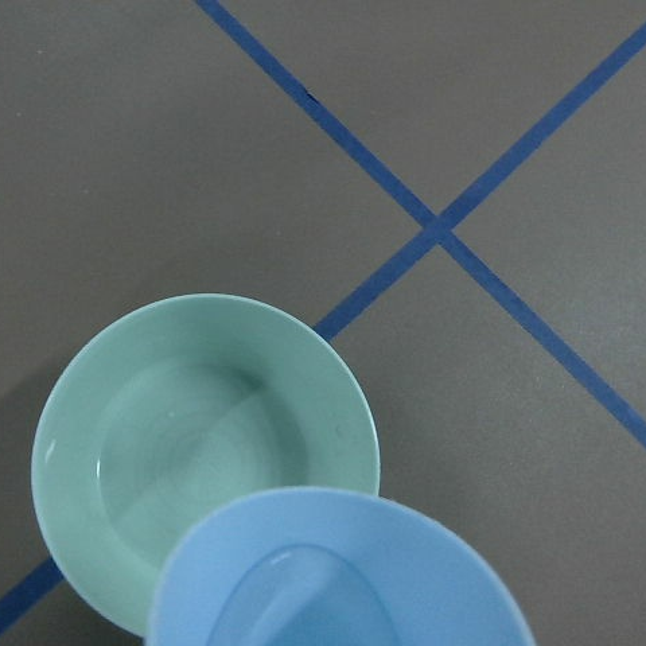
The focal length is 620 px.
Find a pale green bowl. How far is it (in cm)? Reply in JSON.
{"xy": [206, 400], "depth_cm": 25.3}
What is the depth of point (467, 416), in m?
0.277
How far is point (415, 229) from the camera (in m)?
0.300
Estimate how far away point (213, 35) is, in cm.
31.8
